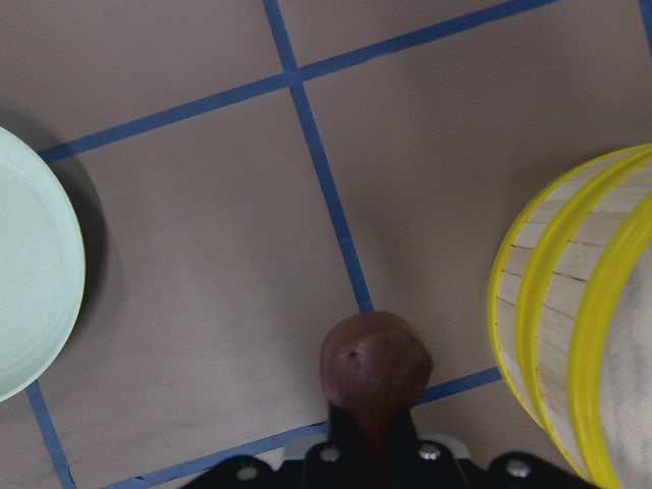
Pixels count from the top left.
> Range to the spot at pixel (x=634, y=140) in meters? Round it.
0.32
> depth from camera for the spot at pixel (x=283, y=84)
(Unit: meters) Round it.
0.32
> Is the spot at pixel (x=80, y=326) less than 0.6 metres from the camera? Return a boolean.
true
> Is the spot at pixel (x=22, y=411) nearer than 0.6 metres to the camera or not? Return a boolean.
true
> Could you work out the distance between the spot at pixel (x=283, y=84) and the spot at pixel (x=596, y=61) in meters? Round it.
0.21
